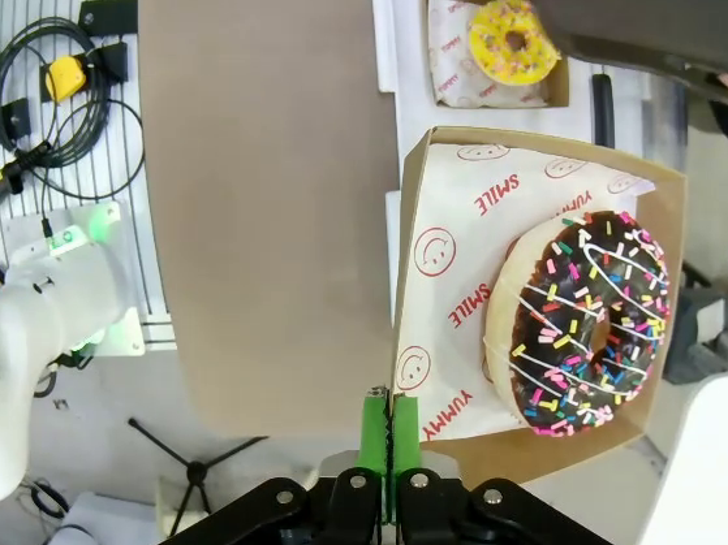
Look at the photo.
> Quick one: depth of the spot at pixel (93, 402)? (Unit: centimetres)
roughly 155 cm
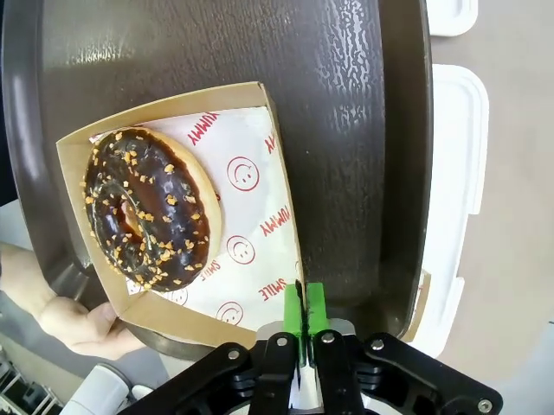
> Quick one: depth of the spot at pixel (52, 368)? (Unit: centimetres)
roughly 282 cm
